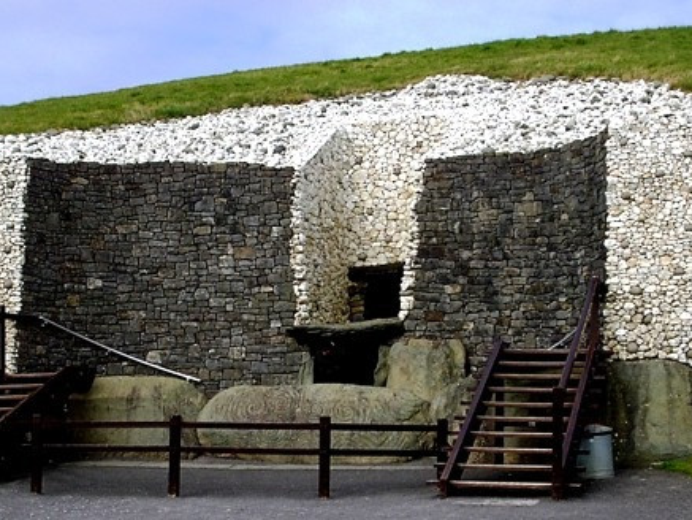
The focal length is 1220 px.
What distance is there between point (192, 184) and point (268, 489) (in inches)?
299

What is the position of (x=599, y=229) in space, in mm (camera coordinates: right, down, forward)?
(3892, -475, 18821)

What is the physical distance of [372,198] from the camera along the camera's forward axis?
72.9ft

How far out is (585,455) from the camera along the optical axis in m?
15.4

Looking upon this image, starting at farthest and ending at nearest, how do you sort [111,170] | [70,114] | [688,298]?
[70,114] → [111,170] → [688,298]

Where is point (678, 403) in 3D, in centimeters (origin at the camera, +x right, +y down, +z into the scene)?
(466, 201, 1719)

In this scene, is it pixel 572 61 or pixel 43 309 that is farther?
pixel 572 61

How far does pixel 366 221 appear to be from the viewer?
22.2 m

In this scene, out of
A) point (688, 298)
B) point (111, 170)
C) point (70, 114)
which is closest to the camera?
point (688, 298)

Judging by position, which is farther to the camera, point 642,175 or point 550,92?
point 550,92

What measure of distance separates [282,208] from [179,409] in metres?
3.87

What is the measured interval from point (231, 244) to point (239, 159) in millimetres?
1644

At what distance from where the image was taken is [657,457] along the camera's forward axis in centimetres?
1675

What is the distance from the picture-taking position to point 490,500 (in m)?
13.6

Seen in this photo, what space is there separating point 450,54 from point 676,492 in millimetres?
17527

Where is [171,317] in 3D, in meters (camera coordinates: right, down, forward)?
(-3.00, 1.00, 20.88)

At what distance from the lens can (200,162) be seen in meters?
21.5

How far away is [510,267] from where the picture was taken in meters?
19.5

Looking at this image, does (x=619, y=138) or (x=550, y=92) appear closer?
(x=619, y=138)

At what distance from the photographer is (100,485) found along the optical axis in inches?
627

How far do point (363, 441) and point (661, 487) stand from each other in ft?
16.4

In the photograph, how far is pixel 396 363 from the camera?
19489 millimetres

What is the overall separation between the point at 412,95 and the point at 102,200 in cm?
667
